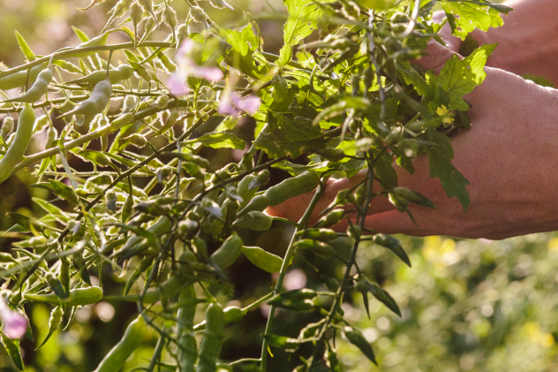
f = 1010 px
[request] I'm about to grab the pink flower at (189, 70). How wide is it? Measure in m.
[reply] About 0.026 m.
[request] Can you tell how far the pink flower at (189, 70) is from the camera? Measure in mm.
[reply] Around 477 mm.
